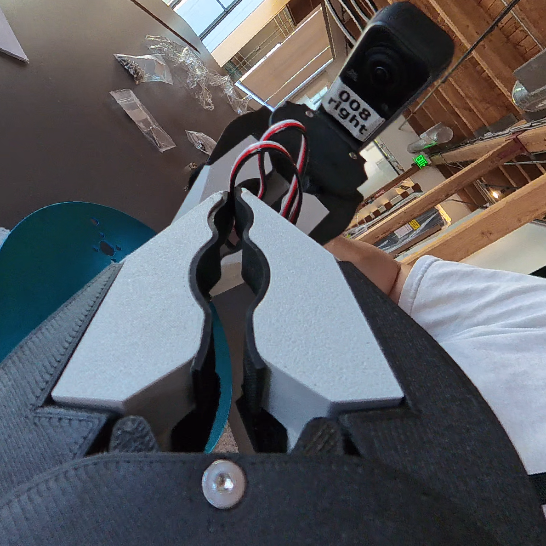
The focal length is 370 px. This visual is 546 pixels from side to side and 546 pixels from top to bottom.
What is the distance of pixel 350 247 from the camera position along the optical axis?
1.400ft

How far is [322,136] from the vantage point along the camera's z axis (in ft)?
0.783

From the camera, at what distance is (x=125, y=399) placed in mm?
65

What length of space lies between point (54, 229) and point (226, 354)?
4.22 inches

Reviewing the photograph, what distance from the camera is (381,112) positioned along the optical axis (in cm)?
21.5

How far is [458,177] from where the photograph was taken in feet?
14.908

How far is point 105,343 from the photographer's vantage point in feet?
0.242

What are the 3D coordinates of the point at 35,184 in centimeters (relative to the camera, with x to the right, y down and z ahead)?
(-11.5, -4.3, 16.3)

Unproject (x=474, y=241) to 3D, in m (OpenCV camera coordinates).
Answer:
(1.332, -0.245, 2.640)

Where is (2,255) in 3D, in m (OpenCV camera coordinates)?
(-0.091, -0.006, 0.115)

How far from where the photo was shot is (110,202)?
0.207 metres

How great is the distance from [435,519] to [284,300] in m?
0.045

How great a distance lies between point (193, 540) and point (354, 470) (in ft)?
0.075

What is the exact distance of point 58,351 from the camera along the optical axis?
0.235 ft

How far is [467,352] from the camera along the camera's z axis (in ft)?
1.202
